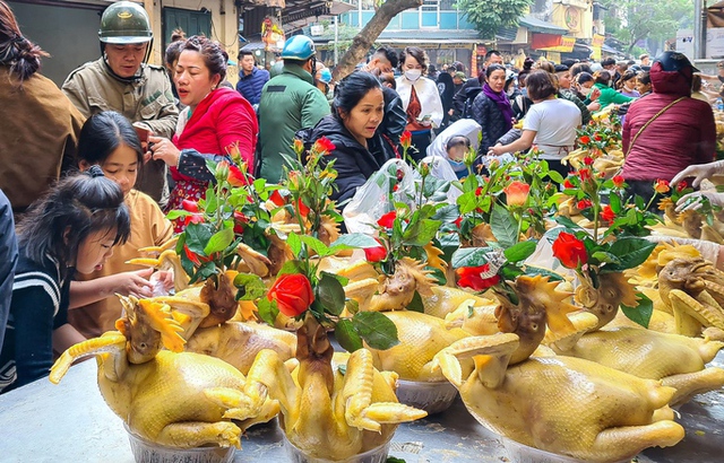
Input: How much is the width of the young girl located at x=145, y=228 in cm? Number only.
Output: 31
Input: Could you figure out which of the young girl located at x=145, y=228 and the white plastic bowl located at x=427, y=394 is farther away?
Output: young girl
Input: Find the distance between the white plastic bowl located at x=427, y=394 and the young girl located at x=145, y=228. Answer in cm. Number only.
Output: 135
